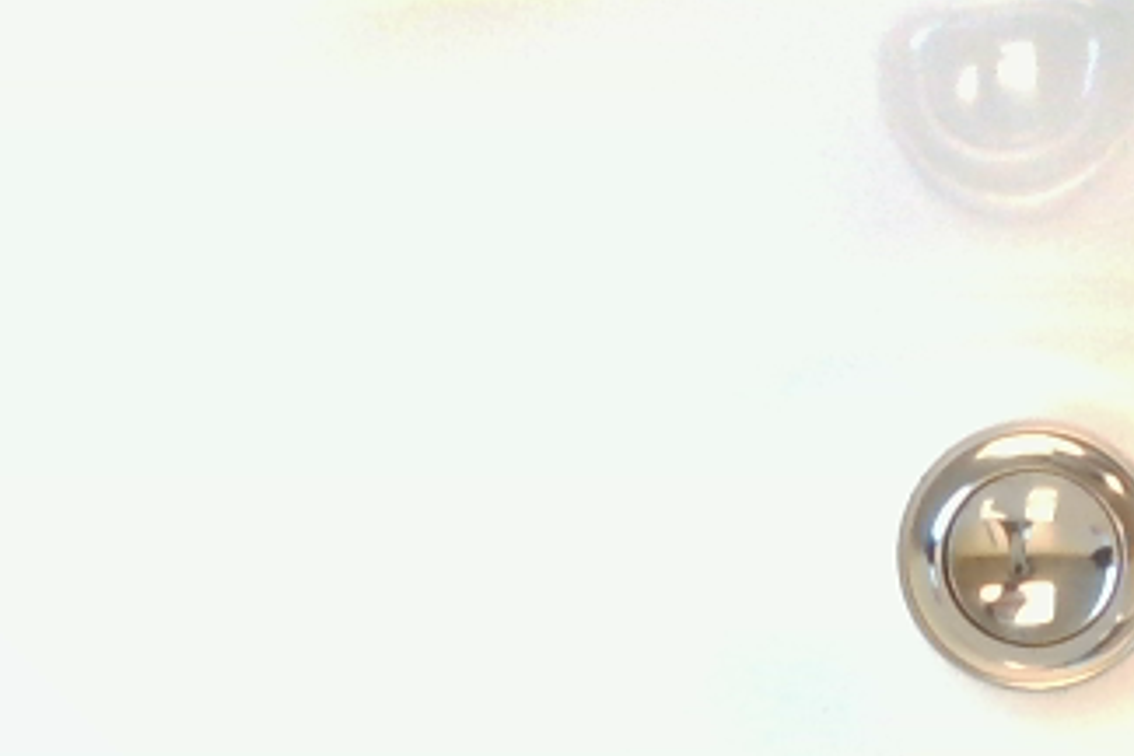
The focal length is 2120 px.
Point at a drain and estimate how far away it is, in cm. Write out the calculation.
Position in the image: (1034, 554)
Edge pixels: (938, 464), (1126, 652)
Size in pixels = √((1126 − 938)² + (652 − 464)²) = 266 px
True size ≈ 4.9 cm
Depth = focal length × true size / size in pixels = 2120 × 4.9 / 266 = 39.1 cm
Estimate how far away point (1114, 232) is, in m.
0.401
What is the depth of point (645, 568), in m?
0.398
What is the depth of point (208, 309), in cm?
40.3
